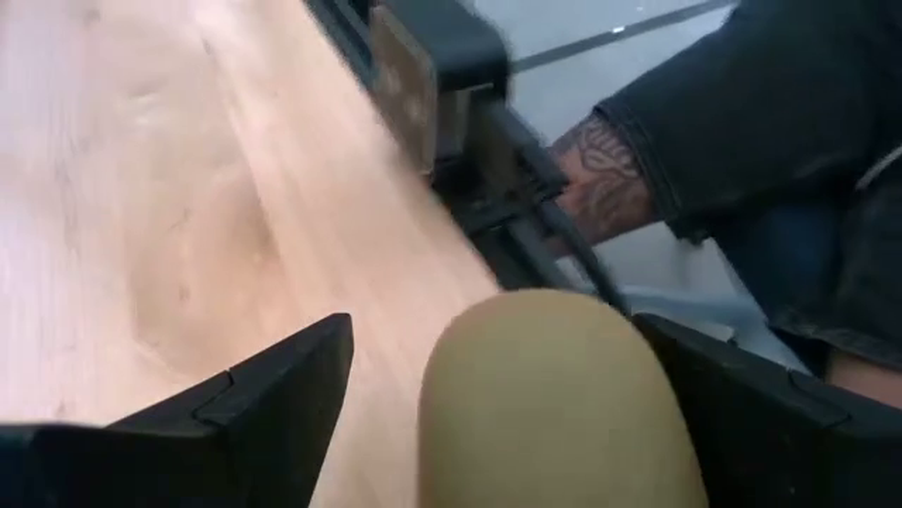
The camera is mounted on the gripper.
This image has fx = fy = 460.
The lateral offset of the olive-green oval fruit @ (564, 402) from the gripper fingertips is 0.8 cm to the right.
